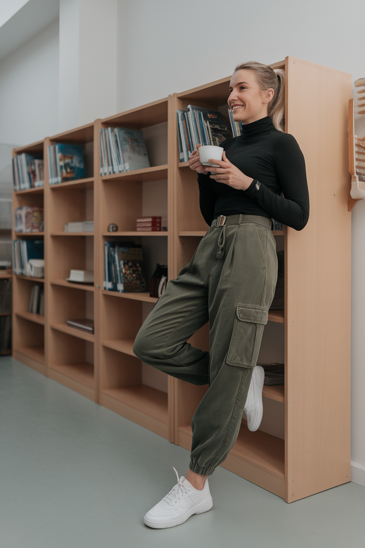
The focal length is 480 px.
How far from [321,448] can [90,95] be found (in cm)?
311

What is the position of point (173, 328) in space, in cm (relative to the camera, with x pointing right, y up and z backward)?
(-3, -22, -188)

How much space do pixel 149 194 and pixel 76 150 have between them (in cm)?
90

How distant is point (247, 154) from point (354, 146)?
0.46m

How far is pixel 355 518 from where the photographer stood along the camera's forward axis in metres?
1.78

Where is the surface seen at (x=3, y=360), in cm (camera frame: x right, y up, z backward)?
(-163, -78, -435)

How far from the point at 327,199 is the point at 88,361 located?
2626 millimetres

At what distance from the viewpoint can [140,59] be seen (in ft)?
11.4

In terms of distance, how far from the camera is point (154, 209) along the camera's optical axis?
3152 mm

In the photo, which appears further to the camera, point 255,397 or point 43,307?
point 43,307

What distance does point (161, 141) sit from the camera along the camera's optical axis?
120 inches

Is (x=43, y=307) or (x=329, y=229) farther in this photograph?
(x=43, y=307)

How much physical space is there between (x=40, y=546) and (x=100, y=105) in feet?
10.4

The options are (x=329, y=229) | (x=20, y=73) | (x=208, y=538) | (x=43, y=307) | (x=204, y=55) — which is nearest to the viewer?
(x=208, y=538)

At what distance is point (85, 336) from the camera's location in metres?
3.32

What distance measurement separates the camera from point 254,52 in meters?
2.49

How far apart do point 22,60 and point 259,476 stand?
4.98 meters

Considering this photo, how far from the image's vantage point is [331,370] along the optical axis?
2.01 m

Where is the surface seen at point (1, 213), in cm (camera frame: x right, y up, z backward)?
(-166, 55, -439)

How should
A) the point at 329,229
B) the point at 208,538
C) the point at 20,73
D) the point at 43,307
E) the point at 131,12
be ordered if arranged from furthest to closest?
the point at 20,73, the point at 43,307, the point at 131,12, the point at 329,229, the point at 208,538

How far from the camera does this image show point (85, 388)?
329cm

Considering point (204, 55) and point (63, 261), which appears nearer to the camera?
point (204, 55)

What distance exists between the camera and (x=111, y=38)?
12.4ft
